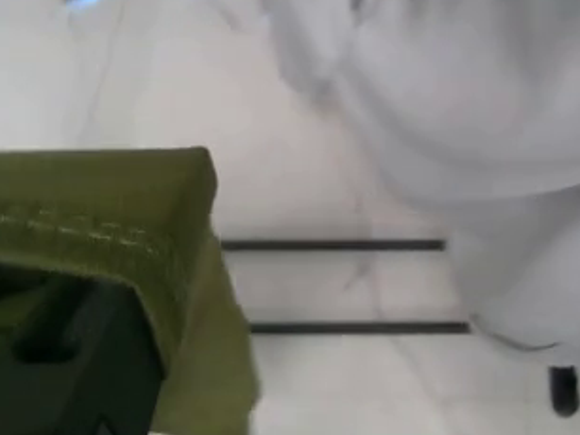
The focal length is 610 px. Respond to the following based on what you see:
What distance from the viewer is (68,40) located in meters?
1.333

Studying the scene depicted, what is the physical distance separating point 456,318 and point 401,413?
17.6cm

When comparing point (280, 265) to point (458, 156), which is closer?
point (458, 156)

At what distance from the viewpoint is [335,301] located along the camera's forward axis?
1050 millimetres

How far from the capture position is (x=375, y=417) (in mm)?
976

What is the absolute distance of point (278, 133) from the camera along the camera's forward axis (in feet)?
3.899

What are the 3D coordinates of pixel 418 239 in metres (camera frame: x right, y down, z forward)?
(0.228, 0.038, 1.070)

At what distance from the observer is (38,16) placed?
136.9cm

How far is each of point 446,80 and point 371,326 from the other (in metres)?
0.719

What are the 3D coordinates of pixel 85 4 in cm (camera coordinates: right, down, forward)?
(-42.3, -45.1, 136.7)

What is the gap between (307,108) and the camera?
3.918 ft

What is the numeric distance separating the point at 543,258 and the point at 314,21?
0.855 feet

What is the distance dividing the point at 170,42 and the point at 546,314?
997 millimetres

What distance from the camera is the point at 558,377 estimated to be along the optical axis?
3.042 ft

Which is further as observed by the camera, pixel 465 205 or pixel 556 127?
pixel 465 205

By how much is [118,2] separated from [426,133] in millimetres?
1134

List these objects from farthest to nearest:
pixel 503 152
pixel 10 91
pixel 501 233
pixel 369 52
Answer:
pixel 10 91 → pixel 501 233 → pixel 369 52 → pixel 503 152

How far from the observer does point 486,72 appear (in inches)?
12.66

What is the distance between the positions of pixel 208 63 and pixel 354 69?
0.872 meters

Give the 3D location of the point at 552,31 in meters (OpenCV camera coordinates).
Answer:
(0.117, -0.084, 0.257)

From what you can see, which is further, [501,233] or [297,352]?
[297,352]

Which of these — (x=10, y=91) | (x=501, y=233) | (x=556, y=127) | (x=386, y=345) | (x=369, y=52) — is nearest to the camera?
(x=556, y=127)

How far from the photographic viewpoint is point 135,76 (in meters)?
1.280
